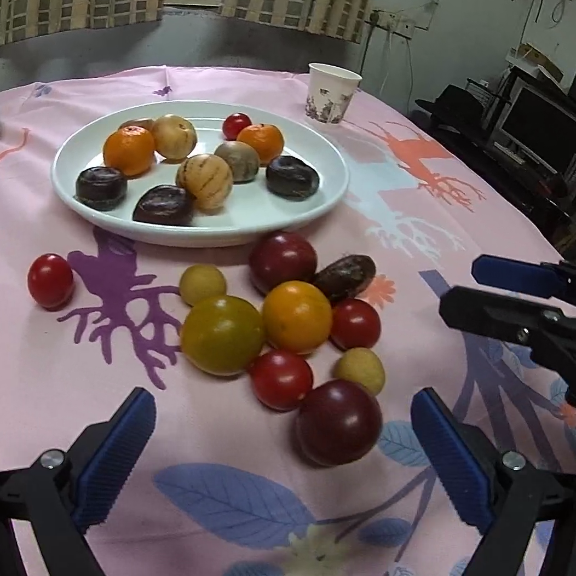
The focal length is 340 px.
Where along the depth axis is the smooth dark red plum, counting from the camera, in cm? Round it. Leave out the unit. 13
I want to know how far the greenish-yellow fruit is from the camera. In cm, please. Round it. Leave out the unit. 15
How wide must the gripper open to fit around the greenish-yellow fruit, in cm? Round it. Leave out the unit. 4
